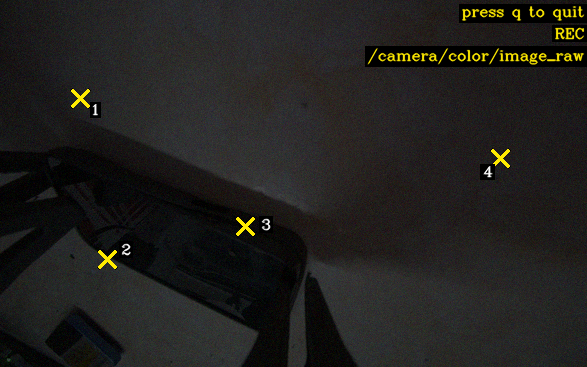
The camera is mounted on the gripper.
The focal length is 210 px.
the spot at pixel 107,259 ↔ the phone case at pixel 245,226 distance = 0.15 m
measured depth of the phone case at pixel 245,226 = 0.10 m
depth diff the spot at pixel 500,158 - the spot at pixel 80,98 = -0.04 m
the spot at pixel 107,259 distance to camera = 0.16 m
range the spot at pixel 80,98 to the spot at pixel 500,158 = 0.19 m
